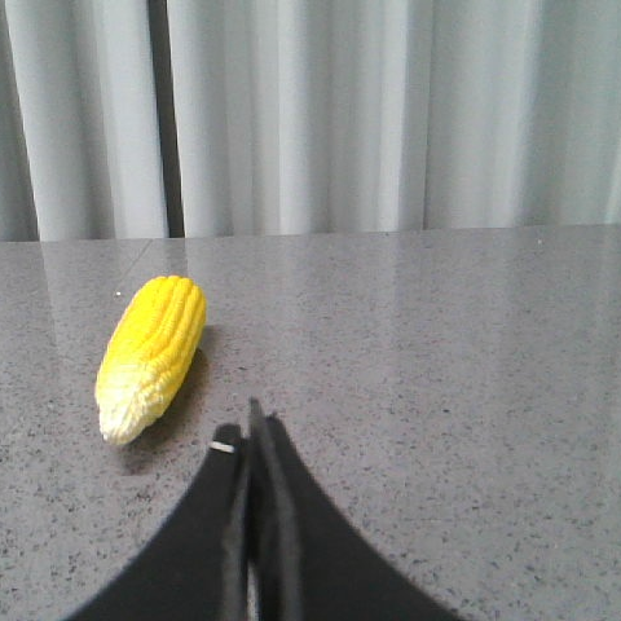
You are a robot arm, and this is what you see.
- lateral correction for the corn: Left.
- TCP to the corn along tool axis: 21.5 centimetres.
